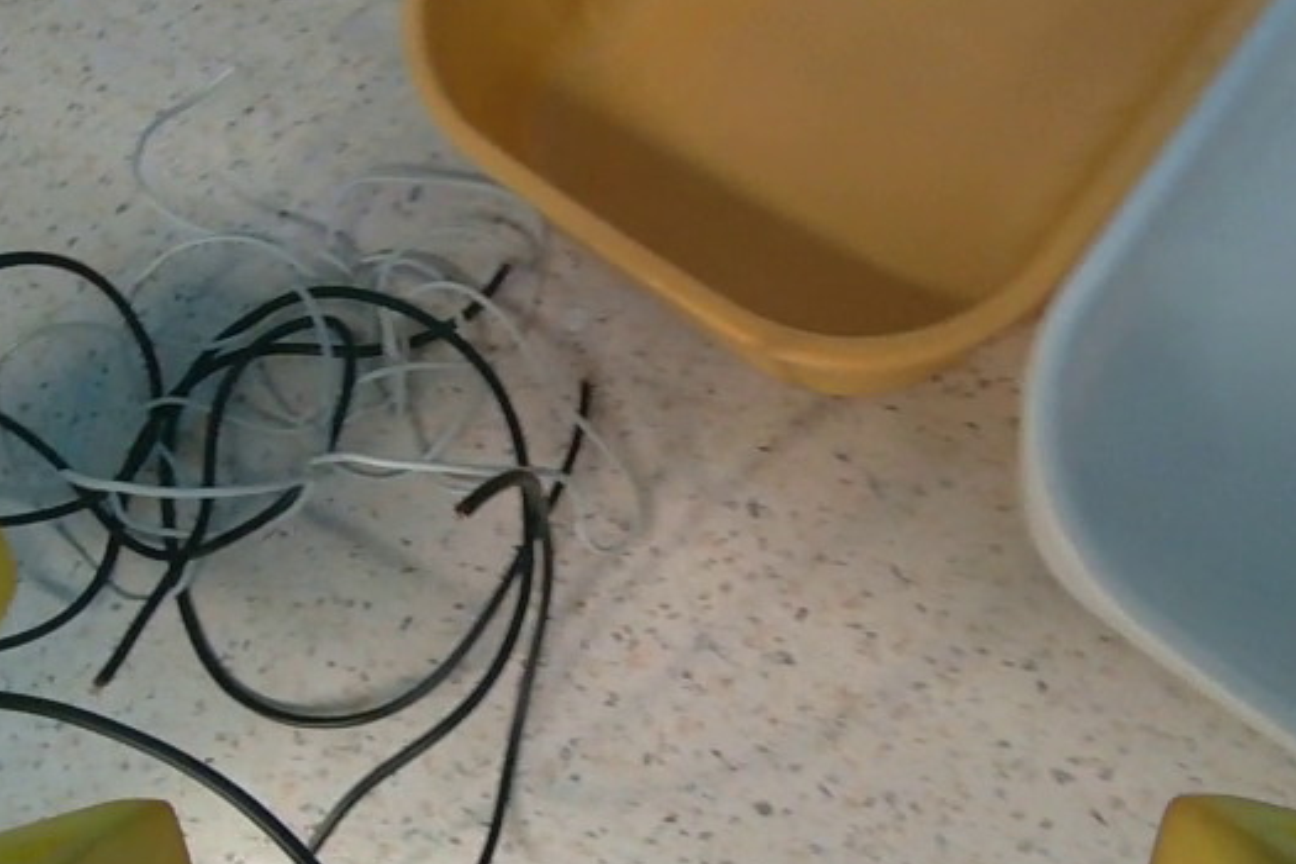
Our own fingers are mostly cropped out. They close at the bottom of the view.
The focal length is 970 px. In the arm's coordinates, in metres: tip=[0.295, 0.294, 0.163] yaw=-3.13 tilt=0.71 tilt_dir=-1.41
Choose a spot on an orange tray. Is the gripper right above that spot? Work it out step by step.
Orange tray: pixel (850, 117)
Spot straight below the gripper: (744, 774)
Gap right in the image: about 0.035 m
Gap up in the image: about 0.173 m
Image right, in the arm's axes = (cos(yaw), sin(yaw)) = (cos(-3.13), sin(-3.13)) = (-1.000, -0.012)
Image up, in the arm's axes = (-sin(yaw), cos(yaw)) = (0.012, -1.000)
Move = gap right * image right + gap up * image up = 0.035 * (-1.000, -0.012) + 0.173 * (0.012, -1.000) = (-0.033, -0.173) m
Goal = tip + move = (0.295, 0.294) + (-0.033, -0.173) = (0.262, 0.121) m
Length of the move = sqrt((-0.033)^2 + (-0.173)^2) = 0.176 m
Lined up (within 0.02 m)? 0.176 >= 0.02, so no
